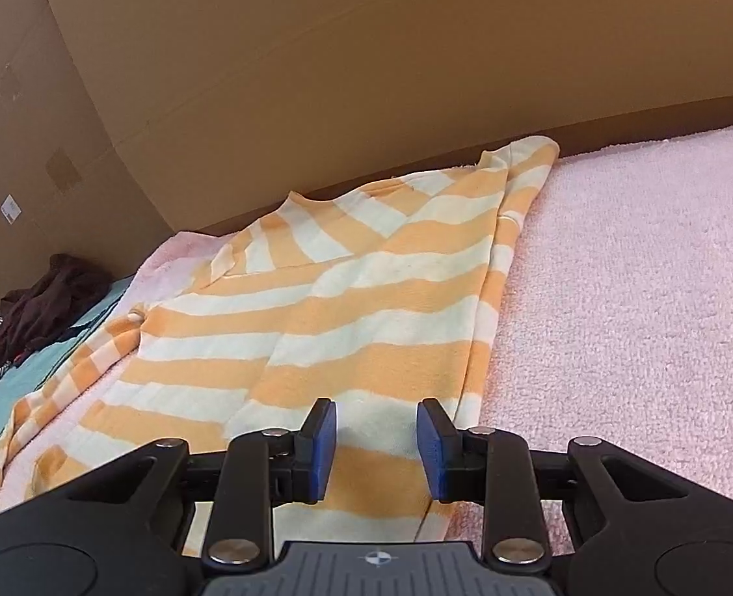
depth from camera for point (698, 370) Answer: around 131 mm
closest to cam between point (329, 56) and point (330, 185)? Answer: point (329, 56)
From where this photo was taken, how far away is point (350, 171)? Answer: around 425 mm
